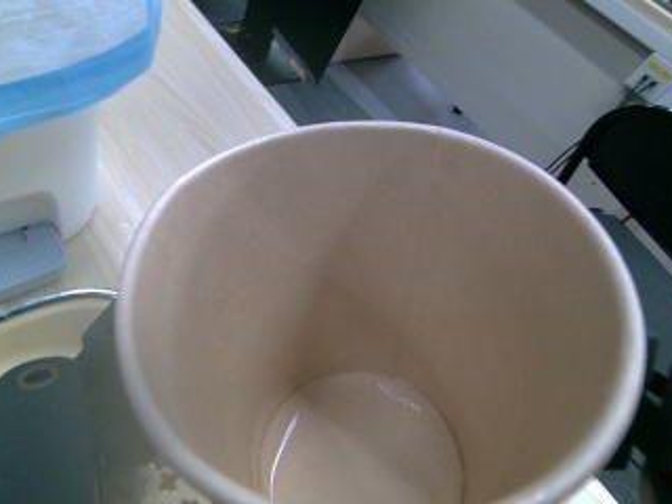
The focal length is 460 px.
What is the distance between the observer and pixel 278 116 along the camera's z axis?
496mm

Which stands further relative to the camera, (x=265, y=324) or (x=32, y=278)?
(x=32, y=278)

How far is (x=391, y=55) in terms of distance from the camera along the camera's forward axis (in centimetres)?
209.0

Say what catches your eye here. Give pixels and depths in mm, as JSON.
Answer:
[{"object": "paper cup", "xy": [379, 316], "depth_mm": 145}]

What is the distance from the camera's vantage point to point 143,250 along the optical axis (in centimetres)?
7.2

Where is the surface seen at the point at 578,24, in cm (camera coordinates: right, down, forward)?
(63.2, -59.7, 123.2)

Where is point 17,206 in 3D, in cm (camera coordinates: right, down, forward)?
(-19.0, -2.7, 25.8)

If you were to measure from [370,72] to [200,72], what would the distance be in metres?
1.588

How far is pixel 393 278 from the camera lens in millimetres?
131

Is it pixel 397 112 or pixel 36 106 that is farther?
pixel 397 112

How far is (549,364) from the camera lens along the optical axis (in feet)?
0.286

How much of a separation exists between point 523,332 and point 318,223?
0.172 feet

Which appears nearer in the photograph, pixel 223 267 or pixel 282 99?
pixel 223 267

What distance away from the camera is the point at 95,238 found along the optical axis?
0.329 meters

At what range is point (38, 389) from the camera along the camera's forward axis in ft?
0.194

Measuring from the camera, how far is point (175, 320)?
80 mm

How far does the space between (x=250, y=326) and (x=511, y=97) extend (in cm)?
151.0

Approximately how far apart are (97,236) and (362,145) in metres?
0.296
